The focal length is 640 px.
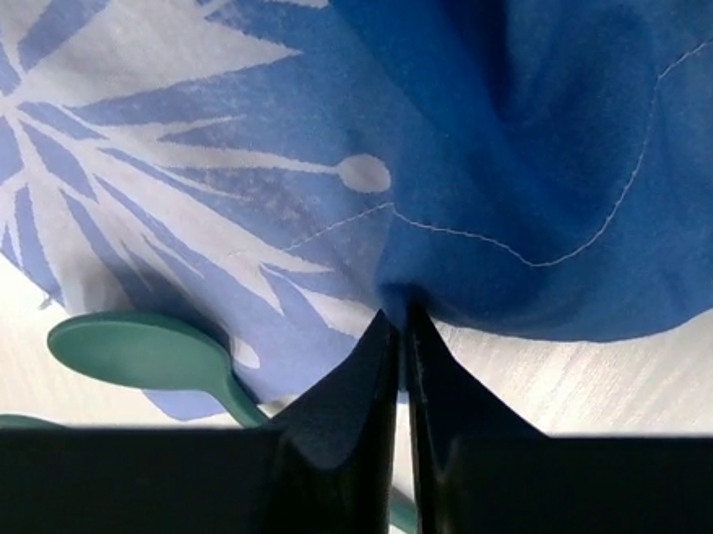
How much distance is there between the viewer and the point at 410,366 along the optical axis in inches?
4.15

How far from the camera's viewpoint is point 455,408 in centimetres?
8.7

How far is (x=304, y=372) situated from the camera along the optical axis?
0.557 feet

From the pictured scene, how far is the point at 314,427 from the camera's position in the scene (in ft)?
0.26

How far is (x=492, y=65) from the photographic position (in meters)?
0.10

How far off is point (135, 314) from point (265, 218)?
0.06 meters

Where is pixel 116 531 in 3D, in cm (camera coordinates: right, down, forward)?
(-1.2, 1.3, 3.2)

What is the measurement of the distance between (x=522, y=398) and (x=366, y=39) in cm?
9.6

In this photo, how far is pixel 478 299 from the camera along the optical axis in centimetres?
13.4

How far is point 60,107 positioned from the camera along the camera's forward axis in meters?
0.14

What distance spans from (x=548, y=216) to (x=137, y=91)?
8.3cm

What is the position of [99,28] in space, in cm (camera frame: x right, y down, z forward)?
(-4.7, -4.4, 12.0)

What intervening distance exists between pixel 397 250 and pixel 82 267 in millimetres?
87

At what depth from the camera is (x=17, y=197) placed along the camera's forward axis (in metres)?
0.16

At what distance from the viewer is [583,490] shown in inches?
1.23

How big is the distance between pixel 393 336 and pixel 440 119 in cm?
4.2

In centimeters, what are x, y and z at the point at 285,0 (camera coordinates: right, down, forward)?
(-1.2, -4.5, 10.7)

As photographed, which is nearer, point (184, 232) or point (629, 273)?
point (629, 273)

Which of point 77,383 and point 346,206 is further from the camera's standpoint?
point 77,383

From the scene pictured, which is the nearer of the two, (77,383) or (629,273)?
(629,273)

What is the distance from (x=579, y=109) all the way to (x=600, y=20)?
1.5cm

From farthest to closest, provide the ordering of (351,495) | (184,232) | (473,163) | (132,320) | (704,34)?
(132,320)
(184,232)
(473,163)
(704,34)
(351,495)

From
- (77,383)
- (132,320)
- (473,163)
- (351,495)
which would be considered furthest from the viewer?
(77,383)
